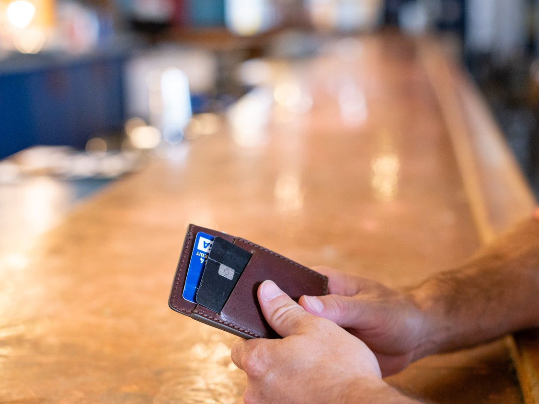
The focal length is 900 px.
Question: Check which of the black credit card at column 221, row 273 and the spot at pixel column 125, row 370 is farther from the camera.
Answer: spot at pixel column 125, row 370

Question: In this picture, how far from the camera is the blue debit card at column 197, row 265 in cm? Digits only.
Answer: 60.9

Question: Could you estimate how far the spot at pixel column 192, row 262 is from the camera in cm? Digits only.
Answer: 60.7

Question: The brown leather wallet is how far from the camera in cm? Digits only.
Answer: 61.8

